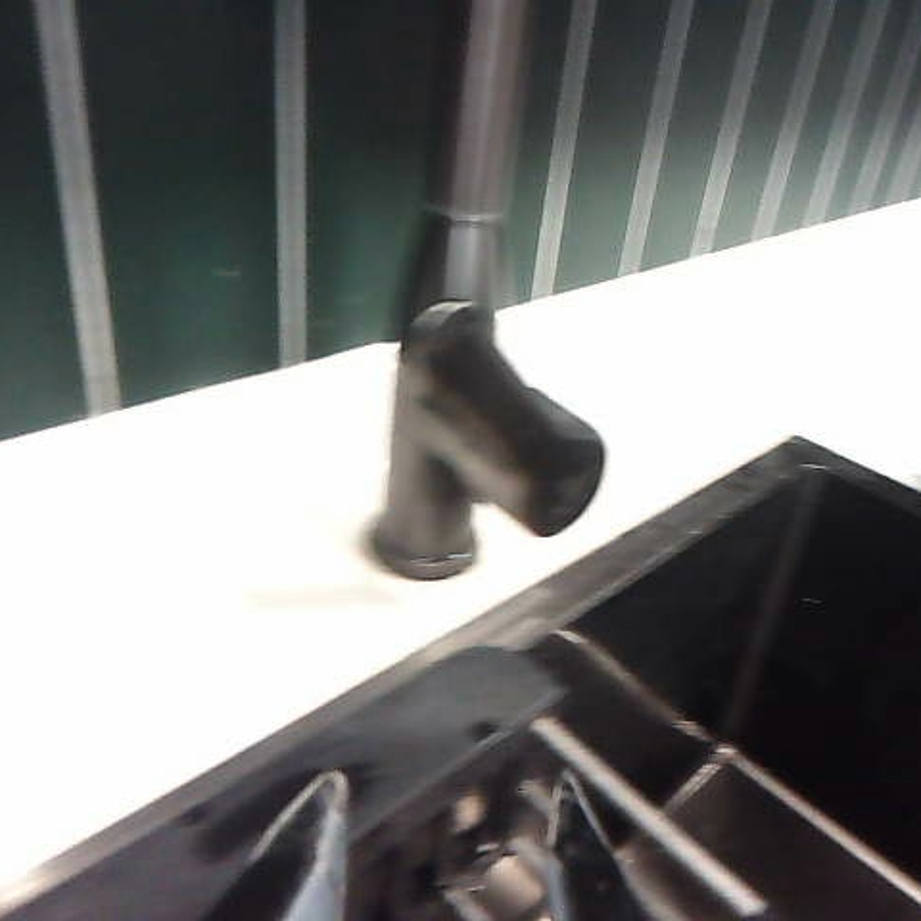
how far is the faucet away from the gripper tips
(in millimetres) Tell me briefly. Answer: The straight-line distance between the gripper tips and the faucet is 173 millimetres.
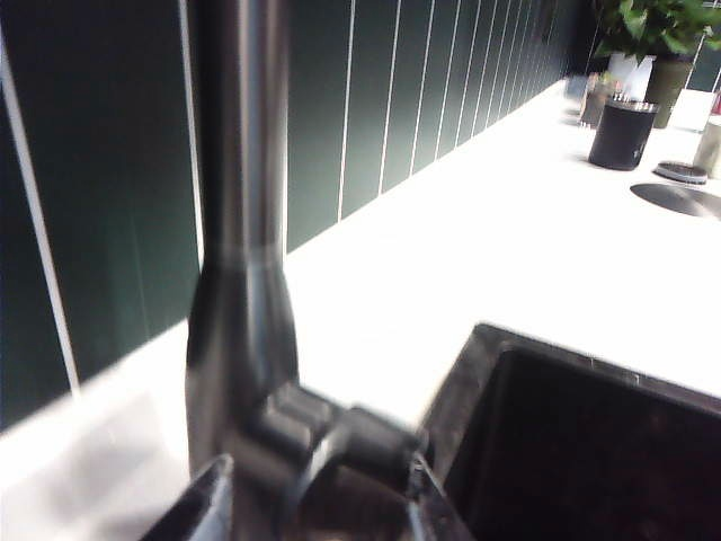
how far is the faucet away from the gripper tips
(in millimetres) Tell me briefly. Answer: The straight-line distance between the gripper tips and the faucet is 84 millimetres.
